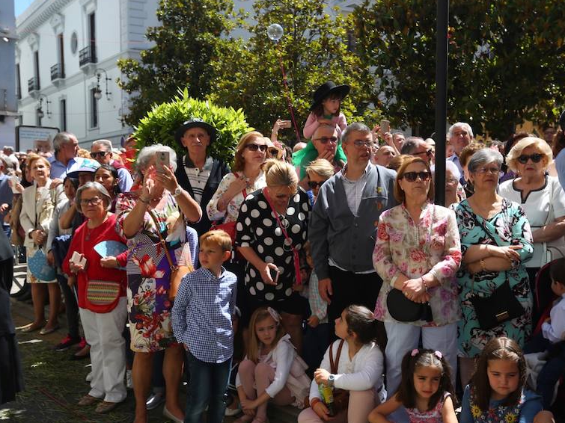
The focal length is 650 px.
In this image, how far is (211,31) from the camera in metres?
23.4

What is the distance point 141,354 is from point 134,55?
28990 millimetres

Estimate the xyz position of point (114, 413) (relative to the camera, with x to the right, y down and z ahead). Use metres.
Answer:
(-1.32, 1.59, 5.12)

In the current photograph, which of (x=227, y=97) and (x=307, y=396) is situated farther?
(x=227, y=97)

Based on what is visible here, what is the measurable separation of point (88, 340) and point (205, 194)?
156 centimetres

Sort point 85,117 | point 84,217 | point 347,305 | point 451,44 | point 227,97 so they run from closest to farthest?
point 347,305 < point 84,217 < point 451,44 < point 227,97 < point 85,117

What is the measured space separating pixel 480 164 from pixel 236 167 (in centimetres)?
201

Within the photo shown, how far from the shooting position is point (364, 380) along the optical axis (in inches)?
162

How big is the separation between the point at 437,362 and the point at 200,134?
2964mm

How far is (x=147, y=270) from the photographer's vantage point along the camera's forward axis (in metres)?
4.75

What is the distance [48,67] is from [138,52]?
14.1 metres

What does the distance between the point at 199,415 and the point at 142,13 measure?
99.2ft

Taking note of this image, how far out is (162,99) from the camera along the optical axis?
23.2 metres

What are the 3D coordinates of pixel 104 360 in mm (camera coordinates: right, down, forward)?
(-1425, 1195, 5239)

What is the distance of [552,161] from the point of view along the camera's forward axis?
5.03m

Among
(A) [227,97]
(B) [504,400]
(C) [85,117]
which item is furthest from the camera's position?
(C) [85,117]

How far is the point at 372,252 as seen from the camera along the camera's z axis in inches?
178

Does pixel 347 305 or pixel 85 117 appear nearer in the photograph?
pixel 347 305

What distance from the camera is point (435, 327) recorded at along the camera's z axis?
4130mm

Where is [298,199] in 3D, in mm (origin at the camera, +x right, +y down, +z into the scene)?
(126, -94, 4964)

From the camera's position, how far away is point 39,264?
7.41 metres

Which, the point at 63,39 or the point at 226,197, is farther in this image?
the point at 63,39

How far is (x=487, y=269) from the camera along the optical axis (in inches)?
162
